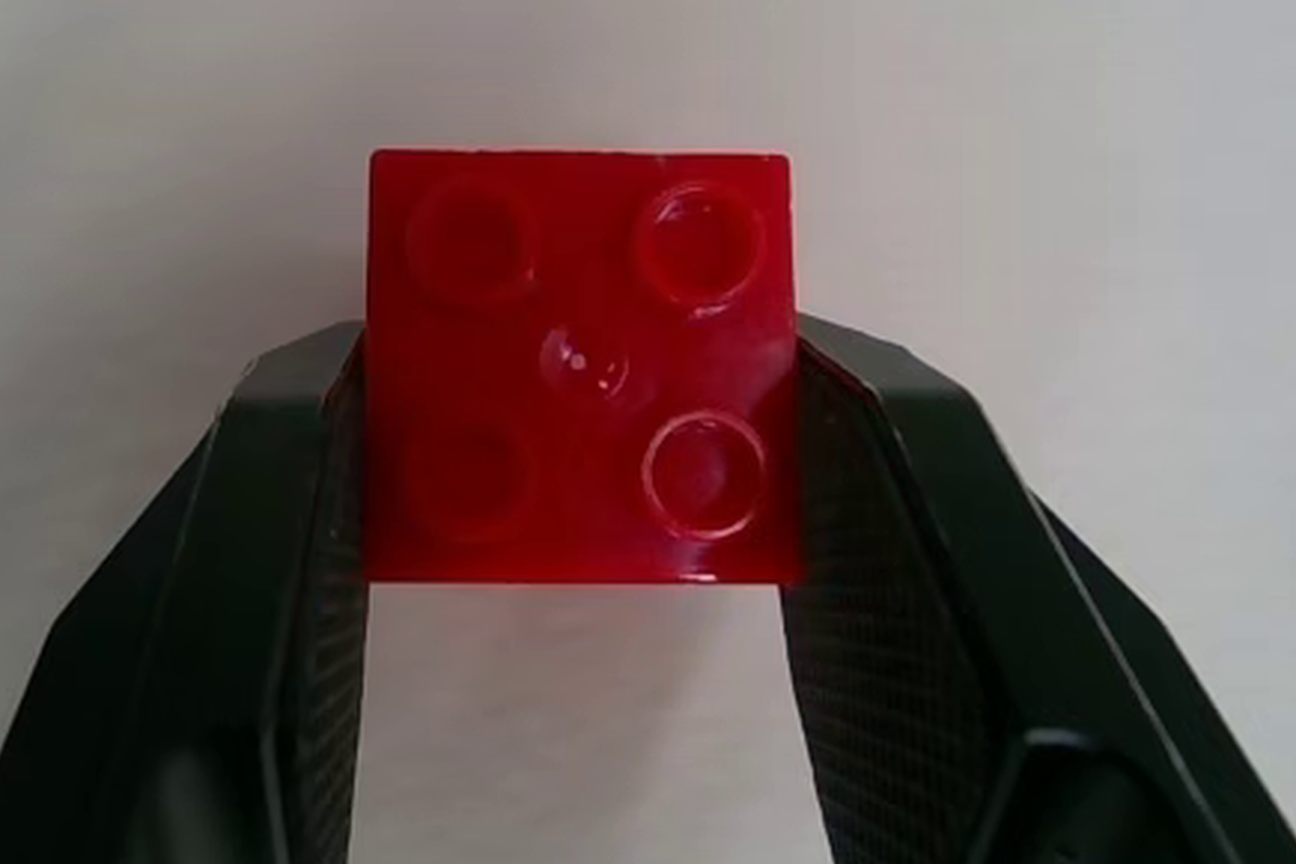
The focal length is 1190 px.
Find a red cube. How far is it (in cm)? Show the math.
Location: (582, 364)
Opposite edges: (582, 583), (586, 154)
Apparent size = √((586 − 582)² + (583 − 154)²) = 429 px
Physical size ≈ 3.1 cm
Depth = focal length × physical size ÷ apparent size = 1190 × 3.1 ÷ 429 = 8.6 cm
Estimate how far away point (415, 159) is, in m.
0.087
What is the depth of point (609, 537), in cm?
8.3
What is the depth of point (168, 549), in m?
0.066
